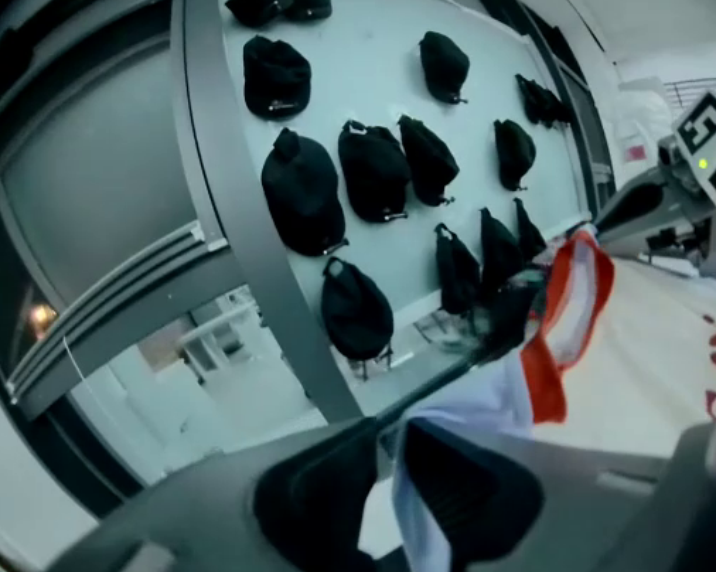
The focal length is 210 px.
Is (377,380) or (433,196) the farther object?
(377,380)

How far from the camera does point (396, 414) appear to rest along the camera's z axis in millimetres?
617

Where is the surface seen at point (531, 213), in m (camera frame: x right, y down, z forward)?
(0.698, -0.321, 0.694)

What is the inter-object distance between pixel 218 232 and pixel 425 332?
63.3 centimetres

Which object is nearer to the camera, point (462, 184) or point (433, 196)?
point (433, 196)

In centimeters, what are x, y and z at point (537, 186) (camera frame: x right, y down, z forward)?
(75.3, -45.9, 69.9)

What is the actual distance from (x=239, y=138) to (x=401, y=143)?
0.35 metres

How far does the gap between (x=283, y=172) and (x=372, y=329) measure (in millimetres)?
337

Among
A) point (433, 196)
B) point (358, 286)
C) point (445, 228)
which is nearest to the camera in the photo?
point (358, 286)

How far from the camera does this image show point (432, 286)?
0.56m

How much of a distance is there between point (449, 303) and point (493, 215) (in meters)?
0.36

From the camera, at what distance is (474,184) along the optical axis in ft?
1.92

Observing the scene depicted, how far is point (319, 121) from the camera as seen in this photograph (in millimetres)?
437

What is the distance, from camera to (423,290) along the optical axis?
560 mm

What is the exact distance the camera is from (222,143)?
0.951 ft

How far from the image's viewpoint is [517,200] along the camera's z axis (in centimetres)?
63.5

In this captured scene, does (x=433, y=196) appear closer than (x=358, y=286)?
No

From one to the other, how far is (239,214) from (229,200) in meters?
0.03

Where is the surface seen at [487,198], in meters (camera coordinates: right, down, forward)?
(0.417, -0.299, 0.608)

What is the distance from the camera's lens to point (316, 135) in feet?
1.44

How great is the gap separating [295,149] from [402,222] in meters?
0.29

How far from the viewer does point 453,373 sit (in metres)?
0.69

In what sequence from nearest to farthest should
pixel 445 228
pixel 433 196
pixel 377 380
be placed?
1. pixel 433 196
2. pixel 445 228
3. pixel 377 380
